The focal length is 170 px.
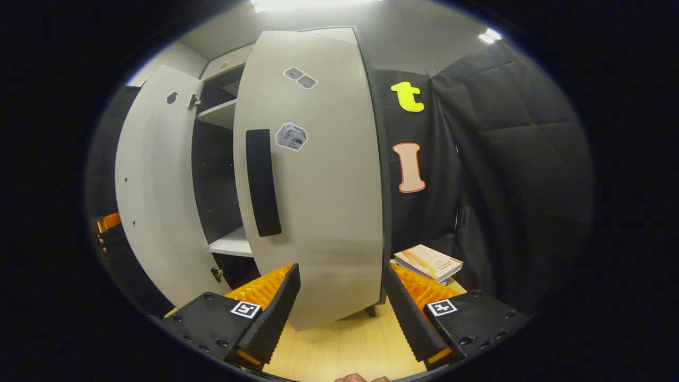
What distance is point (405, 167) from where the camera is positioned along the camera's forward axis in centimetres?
81.3

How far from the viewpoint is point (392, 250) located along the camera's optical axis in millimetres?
843

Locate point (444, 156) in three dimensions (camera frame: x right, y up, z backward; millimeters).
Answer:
(597, 246, -808)

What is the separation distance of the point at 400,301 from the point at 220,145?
67.6cm

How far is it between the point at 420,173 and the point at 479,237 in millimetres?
527

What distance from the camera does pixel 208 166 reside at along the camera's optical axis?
1.358 feet

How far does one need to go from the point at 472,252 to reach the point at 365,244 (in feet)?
2.635

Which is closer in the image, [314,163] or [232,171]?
[314,163]

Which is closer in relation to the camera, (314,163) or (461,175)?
(314,163)

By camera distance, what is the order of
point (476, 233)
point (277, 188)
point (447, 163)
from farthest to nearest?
point (447, 163) > point (476, 233) > point (277, 188)

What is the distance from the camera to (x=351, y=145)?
26.1 cm

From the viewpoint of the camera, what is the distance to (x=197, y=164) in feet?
1.166

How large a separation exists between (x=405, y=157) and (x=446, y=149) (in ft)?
0.933

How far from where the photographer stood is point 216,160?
18.00 inches

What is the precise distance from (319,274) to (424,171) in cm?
80.6

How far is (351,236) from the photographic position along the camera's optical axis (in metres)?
0.282

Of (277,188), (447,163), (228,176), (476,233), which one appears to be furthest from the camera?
(447,163)

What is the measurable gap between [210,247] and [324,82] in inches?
21.62

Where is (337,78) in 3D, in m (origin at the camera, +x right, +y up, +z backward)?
(-0.005, 0.239, -0.236)

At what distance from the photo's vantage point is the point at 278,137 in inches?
8.71

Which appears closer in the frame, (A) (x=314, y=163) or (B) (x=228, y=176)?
(A) (x=314, y=163)

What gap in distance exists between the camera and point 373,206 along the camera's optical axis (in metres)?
0.288

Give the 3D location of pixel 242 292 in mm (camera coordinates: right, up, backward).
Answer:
(-65, -74, -81)
